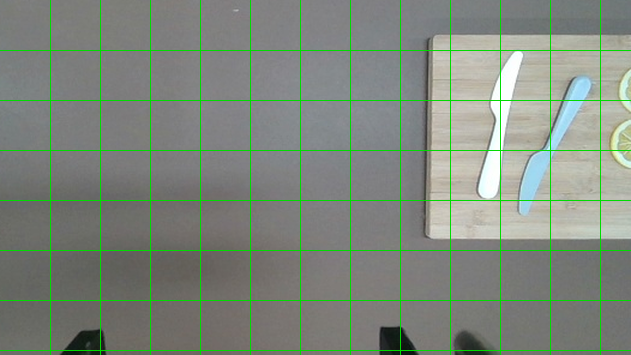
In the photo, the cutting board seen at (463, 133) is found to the right of the gripper.
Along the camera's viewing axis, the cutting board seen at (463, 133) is 537 mm out.
